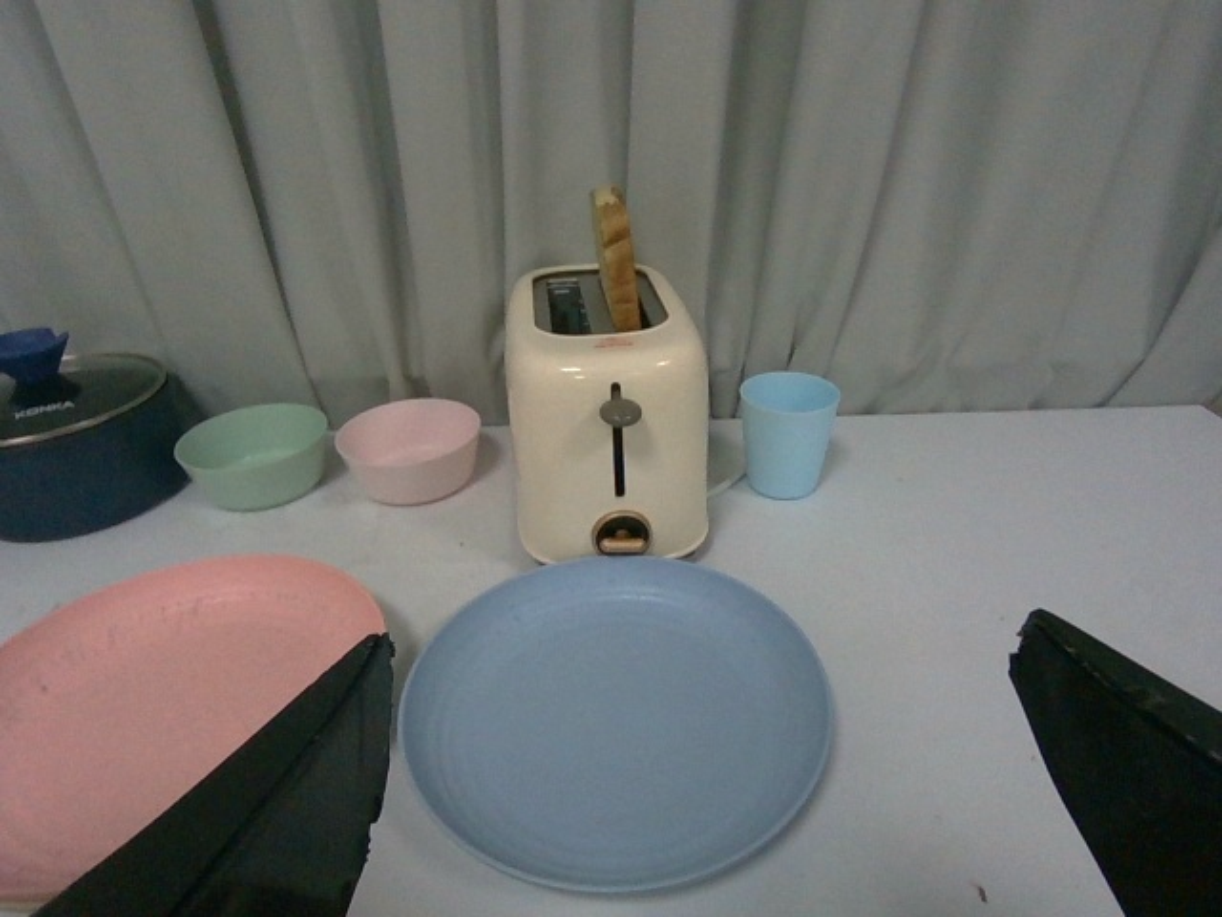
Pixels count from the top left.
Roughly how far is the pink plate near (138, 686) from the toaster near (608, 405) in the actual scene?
12.6 inches
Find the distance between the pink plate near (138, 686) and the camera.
17.4 inches
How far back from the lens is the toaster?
17.3 inches
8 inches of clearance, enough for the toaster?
Yes
